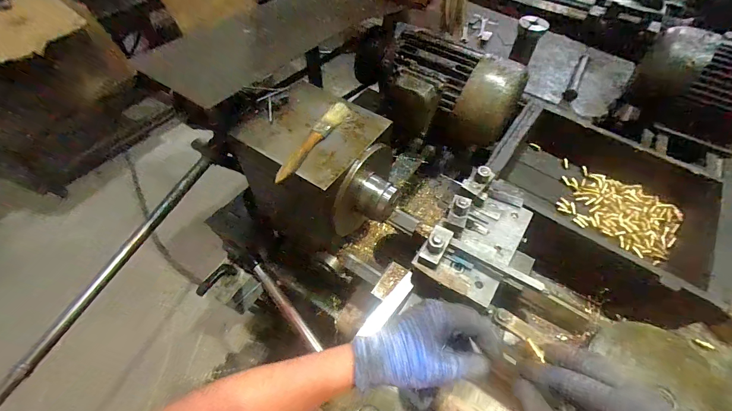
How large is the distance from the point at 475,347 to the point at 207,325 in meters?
1.320

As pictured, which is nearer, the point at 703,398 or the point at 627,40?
the point at 703,398

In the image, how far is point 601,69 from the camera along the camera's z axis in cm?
84.7

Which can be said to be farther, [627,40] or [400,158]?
[627,40]

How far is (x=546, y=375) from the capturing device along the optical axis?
0.254m

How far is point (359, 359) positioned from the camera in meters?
0.287

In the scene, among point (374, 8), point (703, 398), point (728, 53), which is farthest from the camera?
point (374, 8)

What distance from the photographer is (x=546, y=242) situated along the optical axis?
660mm

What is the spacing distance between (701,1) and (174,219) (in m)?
1.767

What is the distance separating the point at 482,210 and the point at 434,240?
133 mm

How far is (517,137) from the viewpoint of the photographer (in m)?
0.701

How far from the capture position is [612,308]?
24.09 inches

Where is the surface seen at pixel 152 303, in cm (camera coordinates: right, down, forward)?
(-86.7, 40.0, 135.1)

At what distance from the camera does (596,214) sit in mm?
700

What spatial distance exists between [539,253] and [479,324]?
43.6cm

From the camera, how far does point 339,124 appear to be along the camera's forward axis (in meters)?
0.461

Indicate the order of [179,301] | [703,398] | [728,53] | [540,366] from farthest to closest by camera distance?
1. [179,301]
2. [728,53]
3. [703,398]
4. [540,366]

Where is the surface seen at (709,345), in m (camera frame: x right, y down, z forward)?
(0.607, 0.247, 0.586)

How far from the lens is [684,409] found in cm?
41.4

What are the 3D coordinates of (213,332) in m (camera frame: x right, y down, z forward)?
(-0.618, 0.514, 1.347)

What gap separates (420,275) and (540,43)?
2.765 ft

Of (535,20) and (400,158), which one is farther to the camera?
(535,20)

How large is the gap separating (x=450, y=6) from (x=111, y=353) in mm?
1498
